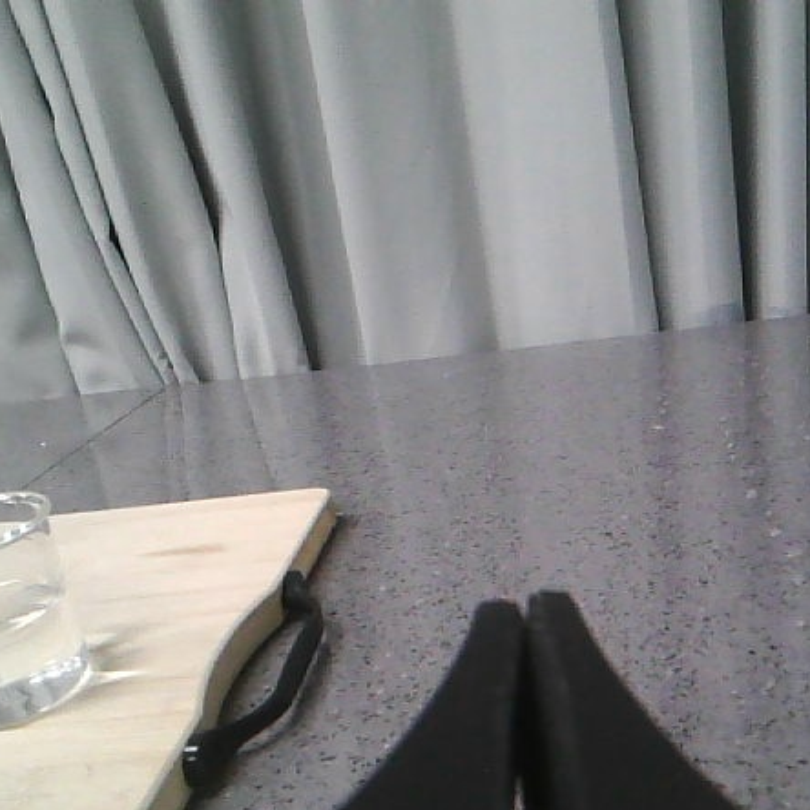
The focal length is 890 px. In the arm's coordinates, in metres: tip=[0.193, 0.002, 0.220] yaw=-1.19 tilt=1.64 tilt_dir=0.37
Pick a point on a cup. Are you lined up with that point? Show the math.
Cup: at (11, 639)
Spot straight below the gripper: below the image
Gap right in the image ≈ -0.171 m
Gap up in the image ≈ 0.146 m
Image right, in the arm's axes = (cos(yaw), sin(yaw)) = (cos(-1.19), sin(-1.19)) = (0.372, -0.928)
Image up, in the arm's axes = (-sin(yaw), cos(yaw)) = (0.928, 0.372)
Move = gap right × image right + gap up × image up = -0.171 × (0.372, -0.928) + 0.146 × (0.928, 0.372) = (0.072, 0.213) m
Goal = tip + move = (0.193, 0.002) + (0.072, 0.213) = (0.265, 0.215) m
Distance to move = √(0.072² + 0.213²) = 0.225 m
Lined up (within 0.02 m)? 0.225 ≥ 0.02, so no
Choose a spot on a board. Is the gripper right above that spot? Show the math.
Board: at (77, 792)
Spot straight below the gripper: below the image
Gap right in the image ≈ -0.138 m
Gap up in the image ≈ 0.103 m
Image right, in the arm's axes = (cos(yaw), sin(yaw)) = (cos(-1.19), sin(-1.19)) = (0.372, -0.928)
Image up, in the arm's axes = (-sin(yaw), cos(yaw)) = (0.928, 0.372)
Move = gap right × image right + gap up × image up = -0.138 × (0.372, -0.928) + 0.103 × (0.928, 0.372) = (0.044, 0.166) m
Goal = tip + move = (0.193, 0.002) + (0.044, 0.166) = (0.237, 0.168) m
Distance to move = √(0.044² + 0.166²) = 0.172 m
Lined up (within 0.02 m)? 0.172 ≥ 0.02, so no
